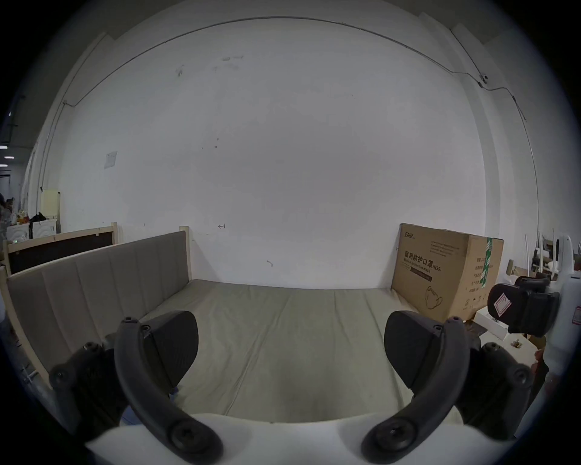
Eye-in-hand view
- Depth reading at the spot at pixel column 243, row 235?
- roughly 43.0 inches
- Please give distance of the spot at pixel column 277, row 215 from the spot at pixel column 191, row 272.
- roughly 29.9 inches
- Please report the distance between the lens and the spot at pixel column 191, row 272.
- roughly 43.7 inches
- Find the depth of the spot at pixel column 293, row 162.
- roughly 40.8 inches
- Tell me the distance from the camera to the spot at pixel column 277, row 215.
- roughly 42.4 inches
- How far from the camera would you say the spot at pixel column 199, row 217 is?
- roughly 42.0 inches
